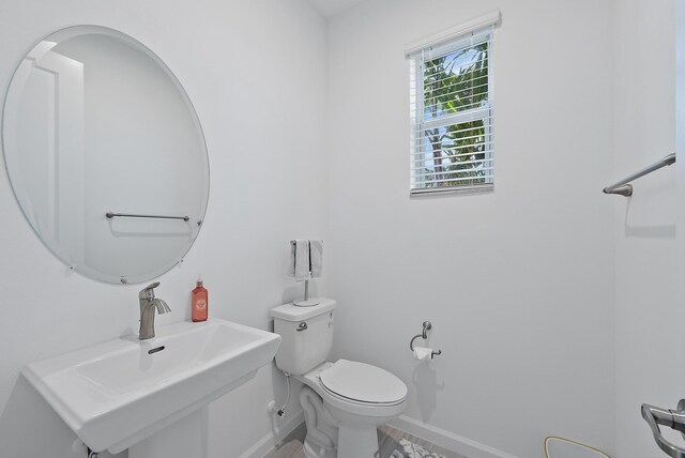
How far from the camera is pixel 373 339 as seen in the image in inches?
75.9

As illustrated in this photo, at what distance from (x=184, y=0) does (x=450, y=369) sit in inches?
89.6

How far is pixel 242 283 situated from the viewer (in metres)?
1.50

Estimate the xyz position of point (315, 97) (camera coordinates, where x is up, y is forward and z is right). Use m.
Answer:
(0.93, 2.04, -0.19)

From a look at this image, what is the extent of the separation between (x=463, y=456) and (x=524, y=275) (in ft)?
3.46

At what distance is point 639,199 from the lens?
3.28ft

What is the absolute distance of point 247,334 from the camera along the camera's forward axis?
112cm

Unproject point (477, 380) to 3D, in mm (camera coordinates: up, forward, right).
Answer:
(-827, 1570, 740)

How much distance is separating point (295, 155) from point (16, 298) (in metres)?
1.39

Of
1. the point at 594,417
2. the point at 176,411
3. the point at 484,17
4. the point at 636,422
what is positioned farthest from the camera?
the point at 484,17

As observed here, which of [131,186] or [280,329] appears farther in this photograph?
[280,329]

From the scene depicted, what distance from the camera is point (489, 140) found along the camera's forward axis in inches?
62.1

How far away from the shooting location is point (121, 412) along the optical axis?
2.12 ft

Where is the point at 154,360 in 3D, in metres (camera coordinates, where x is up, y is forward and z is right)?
(-0.46, 1.02, -0.66)

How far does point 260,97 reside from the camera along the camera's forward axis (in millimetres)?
1627

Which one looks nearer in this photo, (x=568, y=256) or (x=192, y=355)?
(x=192, y=355)

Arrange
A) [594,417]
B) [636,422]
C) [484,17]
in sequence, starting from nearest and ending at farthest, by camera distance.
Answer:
[636,422] → [594,417] → [484,17]

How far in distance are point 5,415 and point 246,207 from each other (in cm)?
107

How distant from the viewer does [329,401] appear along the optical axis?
1.43 m

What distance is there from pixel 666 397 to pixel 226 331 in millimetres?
1407

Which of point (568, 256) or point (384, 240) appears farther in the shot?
point (384, 240)

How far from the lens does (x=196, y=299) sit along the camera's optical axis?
1248 millimetres

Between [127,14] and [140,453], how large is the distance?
1550 millimetres
